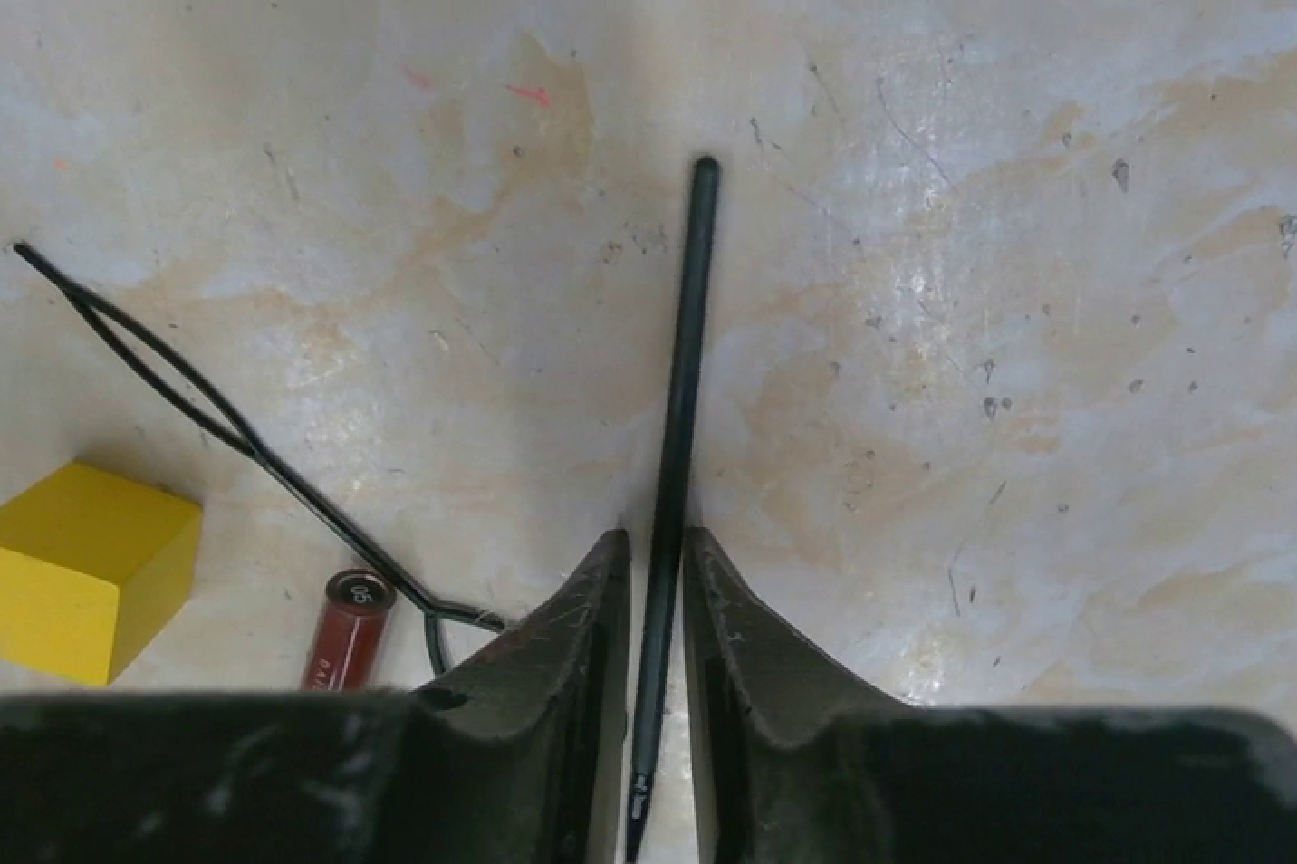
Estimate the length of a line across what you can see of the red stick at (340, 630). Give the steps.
Real span ≈ 1.2 cm
Endpoints: (318, 625), (379, 641)
Span in the image = √((379 - 318)² + (641 - 625)²) = 63 px
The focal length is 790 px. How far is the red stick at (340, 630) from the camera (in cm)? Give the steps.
Depth = focal length · real span / span in the image = 790 · 1.2 / 63 = 15.0 cm
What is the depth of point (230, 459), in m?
0.144
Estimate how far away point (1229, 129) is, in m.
0.117
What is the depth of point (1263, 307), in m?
0.129
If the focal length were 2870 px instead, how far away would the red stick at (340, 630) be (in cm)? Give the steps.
Depth = focal length · real span / span in the image = 2870 · 1.2 / 63 = 54.7 cm
